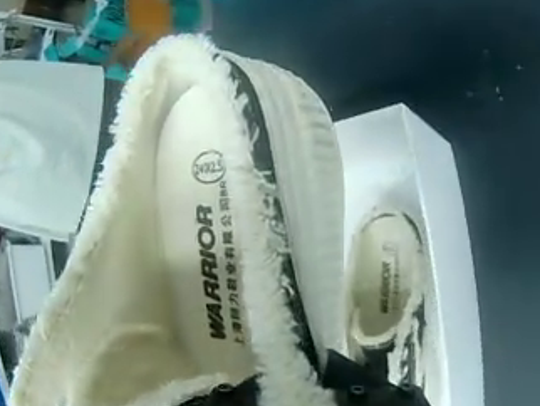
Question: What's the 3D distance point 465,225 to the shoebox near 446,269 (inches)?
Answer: 4.2 in

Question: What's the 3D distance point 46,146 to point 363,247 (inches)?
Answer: 23.6 in

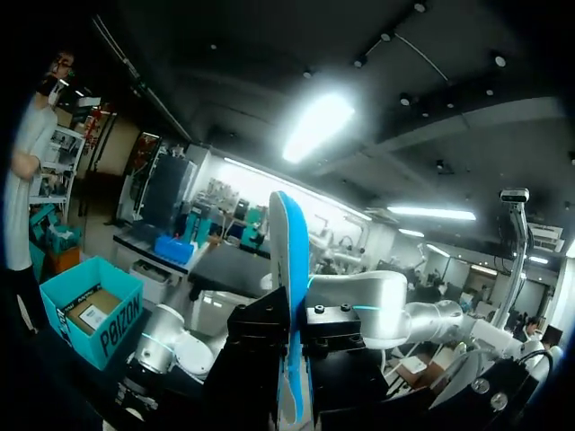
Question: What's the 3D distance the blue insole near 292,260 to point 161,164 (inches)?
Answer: 73.6 in

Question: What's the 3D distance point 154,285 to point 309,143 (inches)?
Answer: 110.5 in

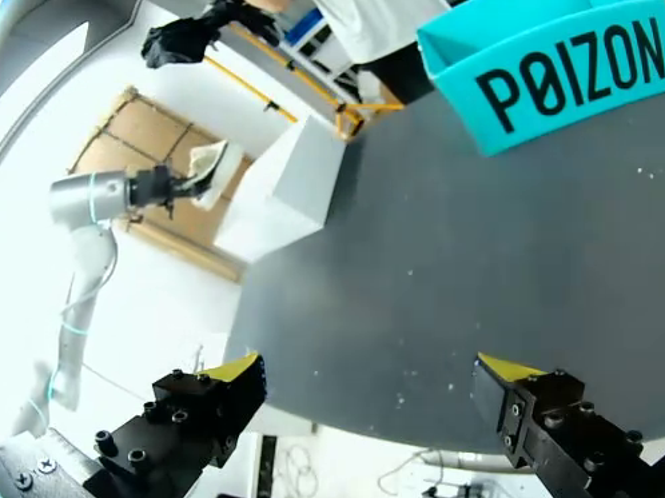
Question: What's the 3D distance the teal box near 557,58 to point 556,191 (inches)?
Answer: 6.8 in

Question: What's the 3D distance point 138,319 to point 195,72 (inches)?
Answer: 73.5 in

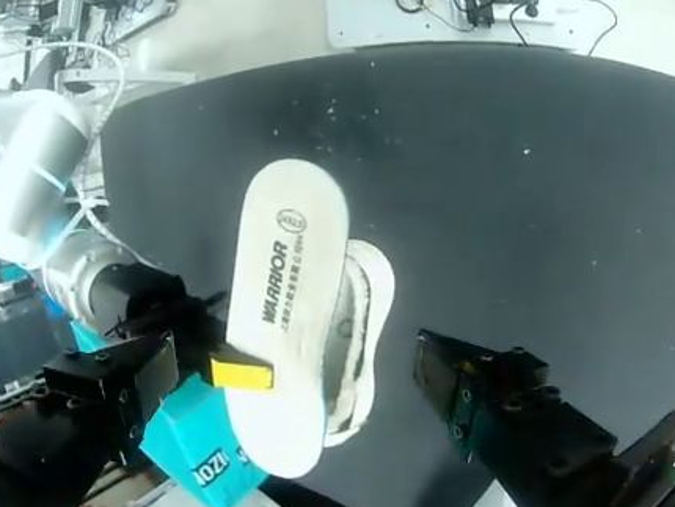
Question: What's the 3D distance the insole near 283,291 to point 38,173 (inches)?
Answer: 10.2 in

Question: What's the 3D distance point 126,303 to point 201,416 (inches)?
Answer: 9.5 in

